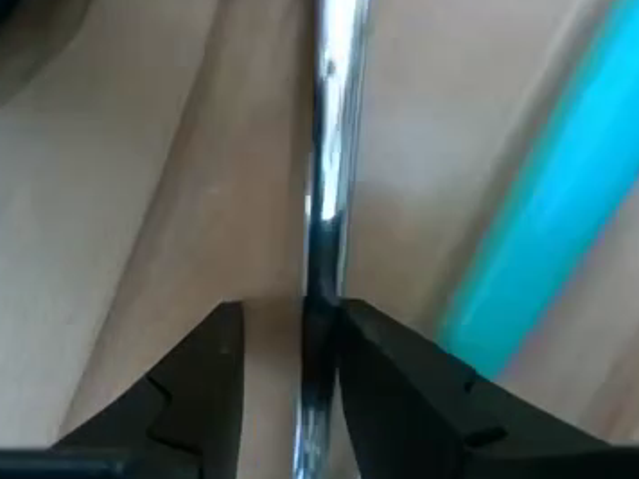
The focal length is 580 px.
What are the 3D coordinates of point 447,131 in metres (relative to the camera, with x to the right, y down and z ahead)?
(0.022, -0.019, 0.105)

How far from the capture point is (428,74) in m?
0.103

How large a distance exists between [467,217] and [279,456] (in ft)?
0.189

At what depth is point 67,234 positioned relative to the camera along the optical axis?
3.82 inches

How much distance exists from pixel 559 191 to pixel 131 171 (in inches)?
2.90

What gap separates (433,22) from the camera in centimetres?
10.1

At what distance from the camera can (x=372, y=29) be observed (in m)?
0.099

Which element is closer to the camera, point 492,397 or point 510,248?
point 492,397

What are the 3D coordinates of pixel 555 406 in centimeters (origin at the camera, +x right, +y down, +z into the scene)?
(4.5, 3.3, 12.2)

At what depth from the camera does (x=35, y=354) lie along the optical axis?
10.1 centimetres

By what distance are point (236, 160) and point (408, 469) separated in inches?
2.17

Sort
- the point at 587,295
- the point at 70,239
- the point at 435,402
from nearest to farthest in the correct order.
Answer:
the point at 435,402 → the point at 70,239 → the point at 587,295

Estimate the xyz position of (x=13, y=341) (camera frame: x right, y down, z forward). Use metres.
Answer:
(-0.055, 0.019, 0.099)

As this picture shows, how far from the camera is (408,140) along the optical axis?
10.4 centimetres

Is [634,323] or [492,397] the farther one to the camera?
[634,323]

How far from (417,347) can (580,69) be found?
5.8 cm

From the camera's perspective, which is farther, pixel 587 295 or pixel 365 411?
pixel 587 295

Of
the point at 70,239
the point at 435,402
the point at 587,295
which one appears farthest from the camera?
the point at 587,295

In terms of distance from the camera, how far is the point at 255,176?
0.331 feet

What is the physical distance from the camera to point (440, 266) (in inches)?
4.36

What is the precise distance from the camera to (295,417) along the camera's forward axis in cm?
11.2
